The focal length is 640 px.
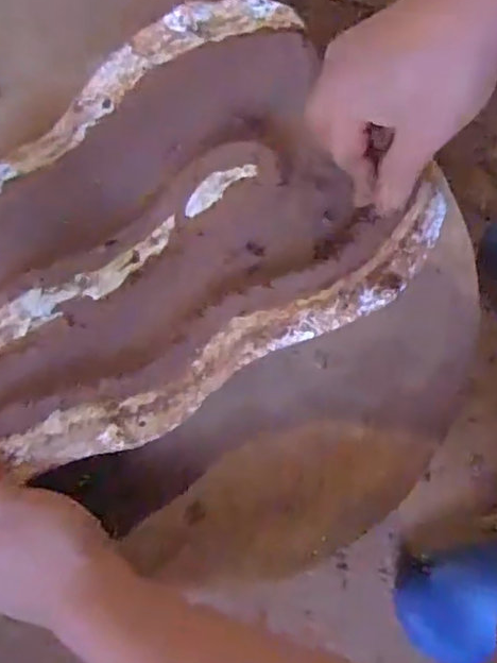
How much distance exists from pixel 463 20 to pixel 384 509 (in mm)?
302

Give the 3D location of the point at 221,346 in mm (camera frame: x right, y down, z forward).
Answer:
(-16, 8, 403)

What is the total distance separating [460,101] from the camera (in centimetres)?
33.5

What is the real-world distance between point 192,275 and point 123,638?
0.206 metres

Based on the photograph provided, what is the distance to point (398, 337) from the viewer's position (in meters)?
0.464

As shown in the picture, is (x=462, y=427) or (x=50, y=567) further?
(x=462, y=427)

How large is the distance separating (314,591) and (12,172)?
319 millimetres

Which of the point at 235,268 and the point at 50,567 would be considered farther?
the point at 235,268

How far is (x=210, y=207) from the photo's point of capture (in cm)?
41.5

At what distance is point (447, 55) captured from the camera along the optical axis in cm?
33.3

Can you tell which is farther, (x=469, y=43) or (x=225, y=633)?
(x=225, y=633)

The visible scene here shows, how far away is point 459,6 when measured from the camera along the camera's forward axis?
1.076 ft

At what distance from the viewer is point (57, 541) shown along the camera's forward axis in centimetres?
37.7

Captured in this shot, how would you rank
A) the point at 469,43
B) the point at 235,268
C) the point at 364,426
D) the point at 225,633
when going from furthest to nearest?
the point at 364,426 > the point at 235,268 > the point at 225,633 > the point at 469,43

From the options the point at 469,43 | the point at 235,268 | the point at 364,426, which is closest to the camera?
the point at 469,43

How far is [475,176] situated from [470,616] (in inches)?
11.64

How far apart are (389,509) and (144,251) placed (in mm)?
233

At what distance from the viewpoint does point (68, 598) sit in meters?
0.365

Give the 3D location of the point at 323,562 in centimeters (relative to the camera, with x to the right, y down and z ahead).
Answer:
(4.8, 14.2, 40.4)

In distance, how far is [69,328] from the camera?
1.312ft

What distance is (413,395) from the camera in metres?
0.452

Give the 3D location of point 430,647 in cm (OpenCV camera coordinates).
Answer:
(10.2, 17.4, 35.8)

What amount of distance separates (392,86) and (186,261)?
16.5 cm
